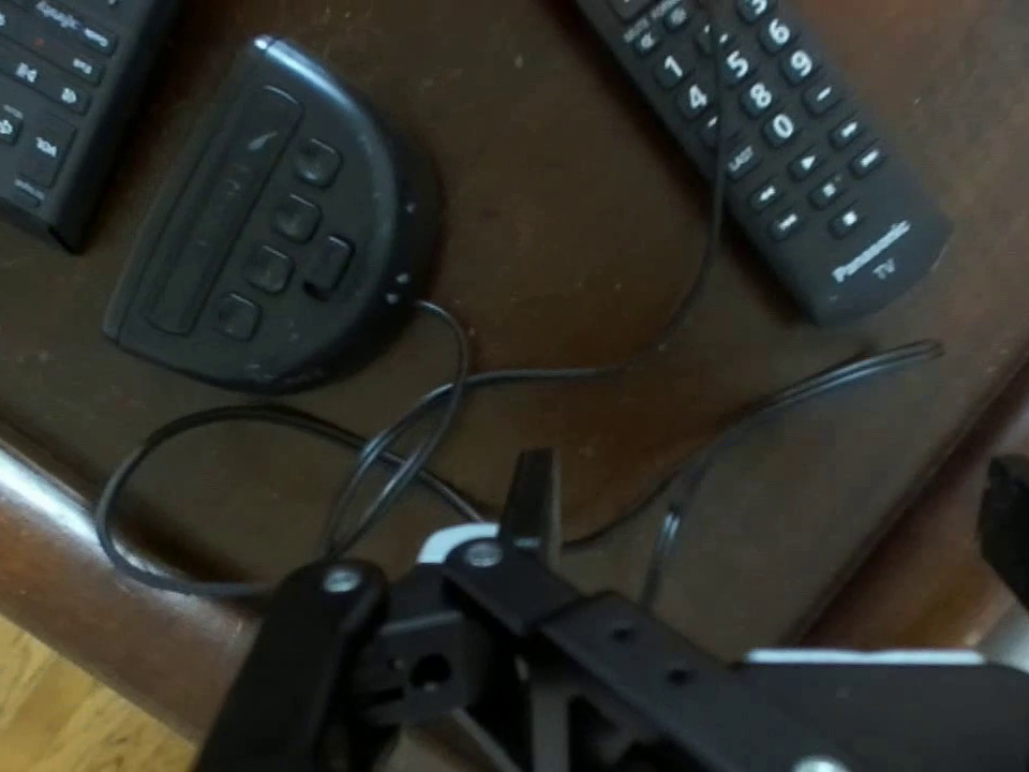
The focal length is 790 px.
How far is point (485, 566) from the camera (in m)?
0.112
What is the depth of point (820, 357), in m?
0.255
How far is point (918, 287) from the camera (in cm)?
25.4
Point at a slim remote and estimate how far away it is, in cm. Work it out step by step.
Position in the image: (839, 218)
Endpoints: (704, 173), (840, 73)
Size in pixels = √((840 - 704)² + (173 - 73)²) = 169 px
Real size ≈ 4.6 cm
Depth = focal length × real size / size in pixels = 790 × 4.6 / 169 = 21.5 cm
